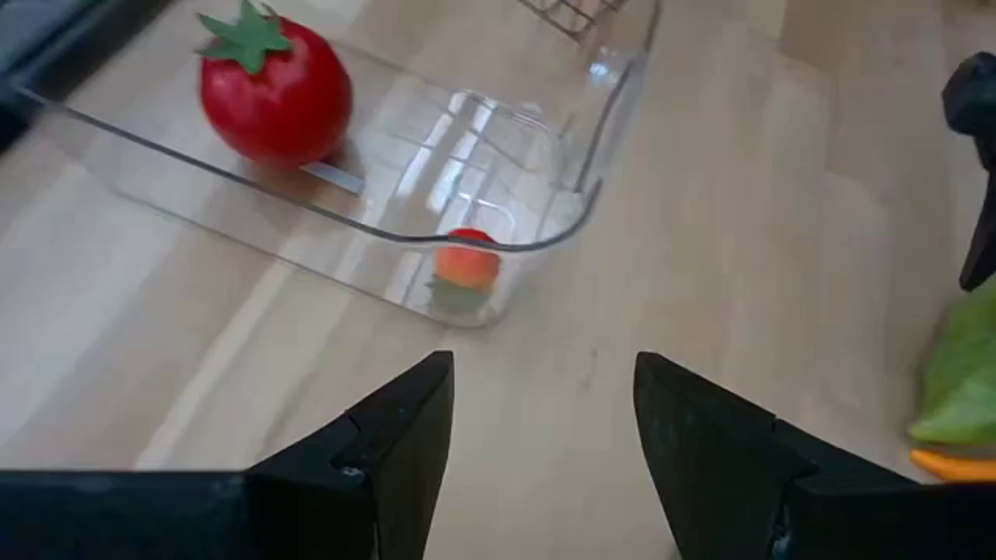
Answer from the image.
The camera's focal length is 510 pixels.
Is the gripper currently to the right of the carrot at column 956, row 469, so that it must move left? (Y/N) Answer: N
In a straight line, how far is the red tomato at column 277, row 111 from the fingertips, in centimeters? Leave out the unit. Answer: 18.5
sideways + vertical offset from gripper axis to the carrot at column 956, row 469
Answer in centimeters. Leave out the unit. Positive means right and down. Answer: [22.0, 11.9]
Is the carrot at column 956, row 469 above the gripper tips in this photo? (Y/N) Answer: N
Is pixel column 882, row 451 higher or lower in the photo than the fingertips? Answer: lower
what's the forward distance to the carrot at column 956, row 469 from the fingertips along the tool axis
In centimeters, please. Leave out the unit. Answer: 11.1
